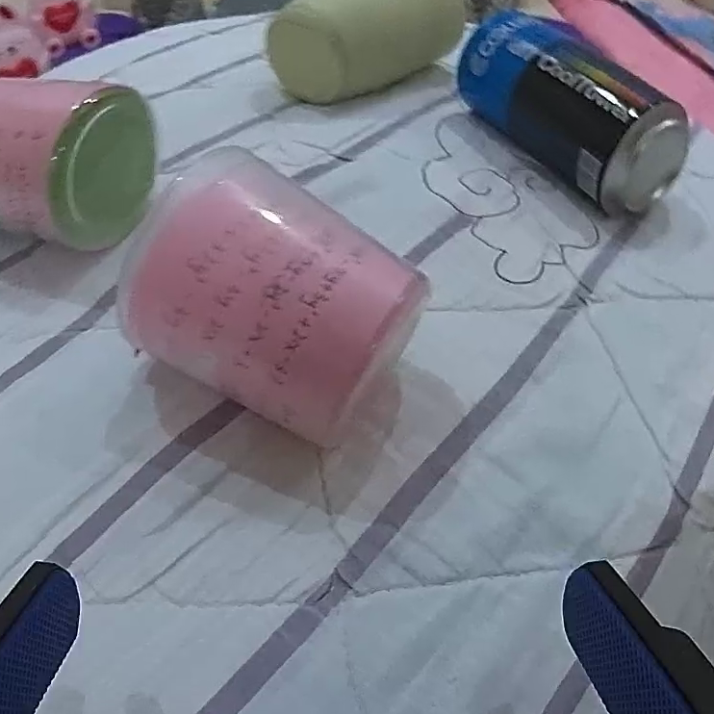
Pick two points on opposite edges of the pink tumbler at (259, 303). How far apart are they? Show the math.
True size ≈ 5.7 cm
Edge pixels: (206, 383), (326, 206)
Size in the image = √((326 - 206)² + (383 - 206)²) = 214 px
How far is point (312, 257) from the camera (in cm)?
14.3
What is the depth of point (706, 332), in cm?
19.7
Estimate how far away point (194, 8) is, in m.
0.786
